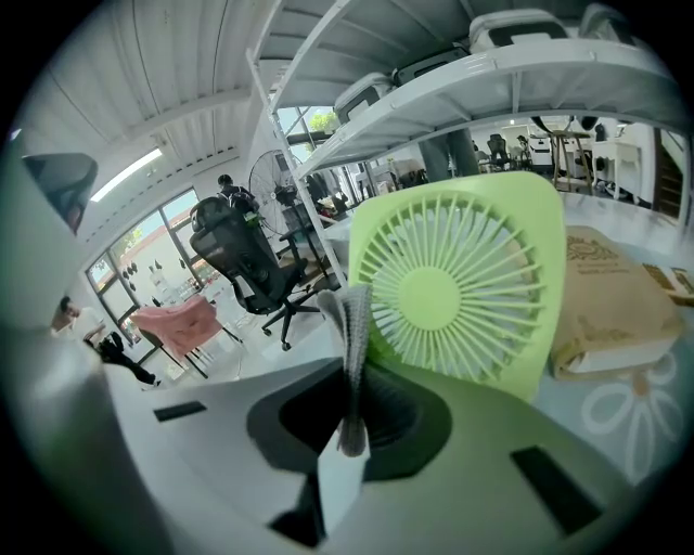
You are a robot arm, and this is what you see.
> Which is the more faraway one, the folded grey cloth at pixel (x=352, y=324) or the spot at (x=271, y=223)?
spot at (x=271, y=223)
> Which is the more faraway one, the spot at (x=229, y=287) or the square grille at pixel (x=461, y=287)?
spot at (x=229, y=287)
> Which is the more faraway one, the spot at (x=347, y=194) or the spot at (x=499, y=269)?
spot at (x=347, y=194)
